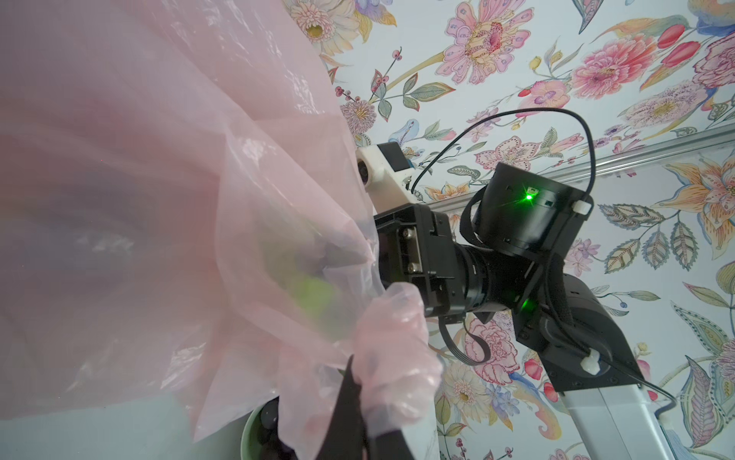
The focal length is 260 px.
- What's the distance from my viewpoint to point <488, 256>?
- Somewhere near 218 mm.
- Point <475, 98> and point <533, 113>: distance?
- Close to 149 mm.
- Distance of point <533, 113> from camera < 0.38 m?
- No
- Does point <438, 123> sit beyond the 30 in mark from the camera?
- No
